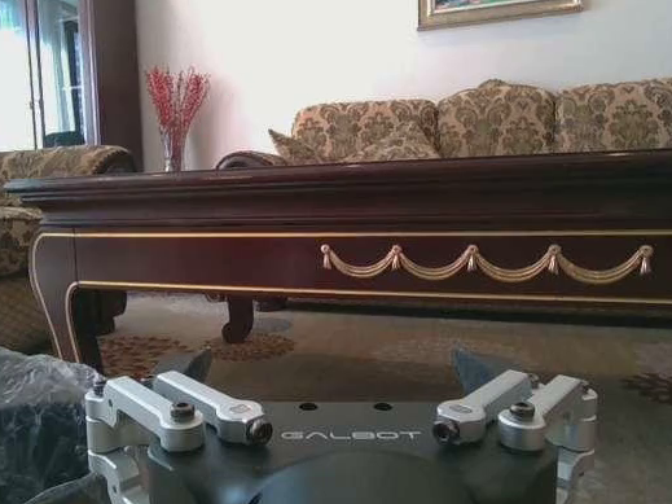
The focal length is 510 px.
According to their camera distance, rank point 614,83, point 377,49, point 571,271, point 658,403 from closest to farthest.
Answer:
point 571,271 < point 658,403 < point 614,83 < point 377,49

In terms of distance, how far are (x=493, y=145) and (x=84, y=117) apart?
229.4cm

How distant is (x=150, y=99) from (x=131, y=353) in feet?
7.278

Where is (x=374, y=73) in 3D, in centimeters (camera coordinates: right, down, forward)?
(21.3, -99.8, 282.2)

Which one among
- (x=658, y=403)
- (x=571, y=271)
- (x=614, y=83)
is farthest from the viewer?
(x=614, y=83)

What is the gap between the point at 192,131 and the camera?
3165mm

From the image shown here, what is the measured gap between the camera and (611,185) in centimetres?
67.9

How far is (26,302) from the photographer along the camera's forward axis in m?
1.435

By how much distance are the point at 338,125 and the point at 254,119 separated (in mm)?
699

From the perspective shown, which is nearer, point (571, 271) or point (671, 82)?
point (571, 271)

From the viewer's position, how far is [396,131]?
97.04 inches

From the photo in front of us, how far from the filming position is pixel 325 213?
0.797 metres

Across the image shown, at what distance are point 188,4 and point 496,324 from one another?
2648 mm

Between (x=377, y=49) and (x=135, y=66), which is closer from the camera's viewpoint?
(x=377, y=49)

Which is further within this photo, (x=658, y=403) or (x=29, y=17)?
(x=29, y=17)

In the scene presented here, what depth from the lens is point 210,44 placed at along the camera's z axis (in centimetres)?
307.1

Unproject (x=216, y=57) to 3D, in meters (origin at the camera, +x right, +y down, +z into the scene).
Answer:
(-0.736, -1.201, 3.066)

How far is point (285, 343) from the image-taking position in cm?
163.7

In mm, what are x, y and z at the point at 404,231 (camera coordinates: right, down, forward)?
(102, -32, 770)

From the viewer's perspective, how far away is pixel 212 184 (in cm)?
81.7

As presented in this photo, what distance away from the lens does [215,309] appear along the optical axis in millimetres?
2146

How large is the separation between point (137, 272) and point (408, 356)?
85.3cm

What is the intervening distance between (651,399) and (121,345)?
147.4 centimetres
